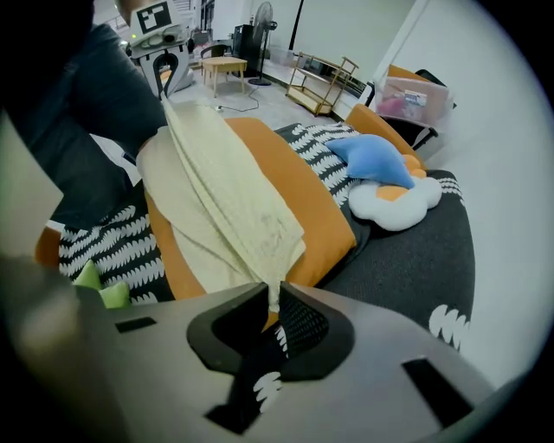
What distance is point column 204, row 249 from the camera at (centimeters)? It's roughly 14.6 centimeters from the lens.
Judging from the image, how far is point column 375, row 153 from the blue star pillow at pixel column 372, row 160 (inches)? Around 1.2 inches, point to point.
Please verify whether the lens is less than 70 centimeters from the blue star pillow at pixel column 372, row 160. yes
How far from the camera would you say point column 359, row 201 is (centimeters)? 37.1 centimeters or so.
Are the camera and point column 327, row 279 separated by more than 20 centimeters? yes
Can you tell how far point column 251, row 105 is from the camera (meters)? Estimated at 1.264 meters.
